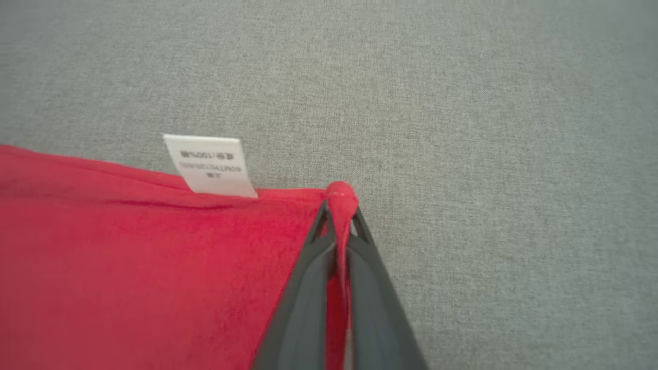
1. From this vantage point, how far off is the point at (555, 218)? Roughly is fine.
14 cm.
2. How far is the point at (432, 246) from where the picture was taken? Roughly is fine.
13 cm.
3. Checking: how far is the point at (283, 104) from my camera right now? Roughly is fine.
16 cm.
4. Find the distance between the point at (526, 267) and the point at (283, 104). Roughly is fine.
16 cm.
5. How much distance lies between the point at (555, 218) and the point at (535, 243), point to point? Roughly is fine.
2 cm.
